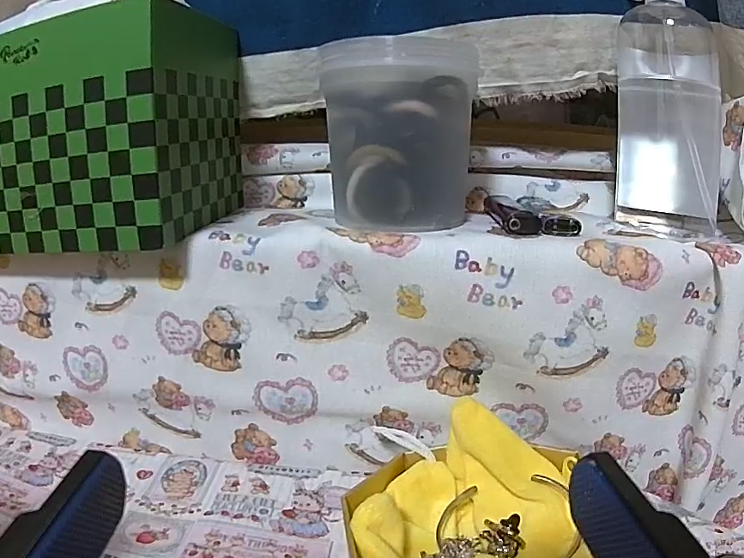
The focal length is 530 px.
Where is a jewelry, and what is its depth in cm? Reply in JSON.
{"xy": [472, 552], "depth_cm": 21.0}
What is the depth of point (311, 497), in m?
0.280
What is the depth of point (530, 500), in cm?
22.7
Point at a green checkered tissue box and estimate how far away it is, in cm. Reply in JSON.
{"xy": [87, 144], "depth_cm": 23.8}
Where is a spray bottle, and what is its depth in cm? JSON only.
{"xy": [665, 100], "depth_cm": 26.3}
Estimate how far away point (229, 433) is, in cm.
30.8
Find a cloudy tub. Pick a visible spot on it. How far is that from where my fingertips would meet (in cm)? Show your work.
Where the fingertips would meet: pixel (353, 447), depth ~ 12.9 cm
Cloudy tub: pixel (397, 132), depth ~ 26.4 cm
Ahead = object depth - fingertip depth = 26.4 - 12.9 = 13.5 cm
Right of the fingertips ~ 2.4 cm
Down from the fingertips ~ -12.5 cm
Distance = sqrt(ahead**2 + right**2 + down**2) = sqrt(13.5**2 + 2.4**2 + (-12.5)**2) = 18.6 cm
